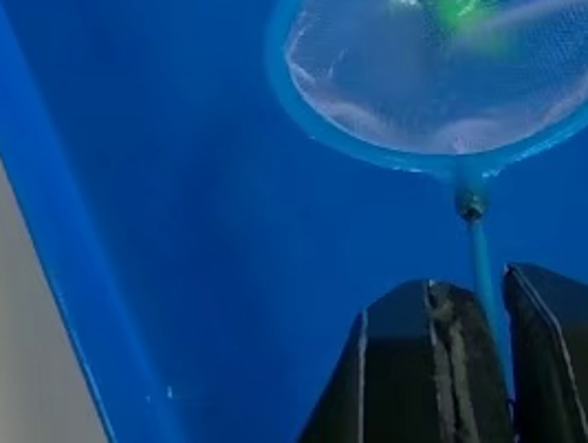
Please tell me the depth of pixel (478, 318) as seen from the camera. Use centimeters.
7.9

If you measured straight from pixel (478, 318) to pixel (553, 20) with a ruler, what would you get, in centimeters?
11.3

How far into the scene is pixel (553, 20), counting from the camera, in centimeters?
17.4

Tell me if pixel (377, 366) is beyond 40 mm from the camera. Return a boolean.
true

